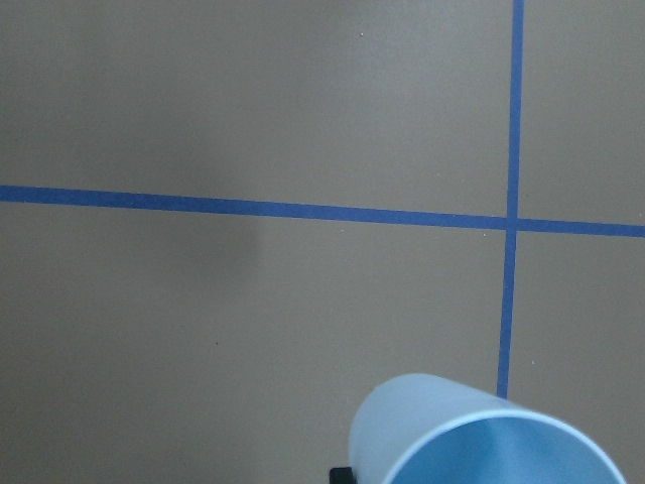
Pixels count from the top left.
**Question:** Depth to pixel column 237, row 314, please.
**Answer:** 327mm.

**Question:** Give the depth of pixel column 269, row 407 relative to the camera.
**Answer:** 335mm.

**Question:** From the camera, how far is pixel column 110, row 135?
**Answer:** 303mm.

**Question:** Give the 3D distance separating pixel column 596, row 353 and pixel column 269, row 407.
**Answer:** 283mm.

**Question:** Where along the depth axis is pixel column 230, row 450, counting from the camera?
**Answer:** 329mm.

**Question:** Now determine: pixel column 630, row 392 or pixel column 269, row 107, which is farther from the camera?
**Answer:** Pixel column 630, row 392.

**Question:** How far into the scene is pixel column 596, row 353, counting from the camera?
**Answer:** 402mm.

